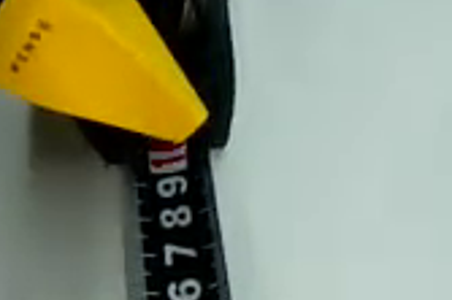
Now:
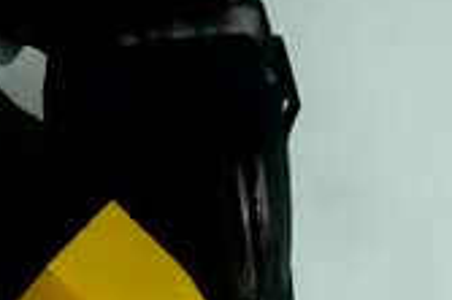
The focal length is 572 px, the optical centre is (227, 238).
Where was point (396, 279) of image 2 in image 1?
[336, 64]
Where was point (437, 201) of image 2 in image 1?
[374, 7]
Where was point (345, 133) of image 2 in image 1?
out of view
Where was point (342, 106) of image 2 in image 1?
out of view
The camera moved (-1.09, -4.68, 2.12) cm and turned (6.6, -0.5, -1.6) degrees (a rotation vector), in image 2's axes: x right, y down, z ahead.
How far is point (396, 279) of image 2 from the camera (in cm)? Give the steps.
Match in image 1: (336, 64)
Lens distortion: too large to triangulate
Estimated depth ≈ 16.1 cm
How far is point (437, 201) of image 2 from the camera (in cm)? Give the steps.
Match in image 1: (374, 7)
Lens distortion: too large to triangulate
Estimated depth ≈ 17.3 cm
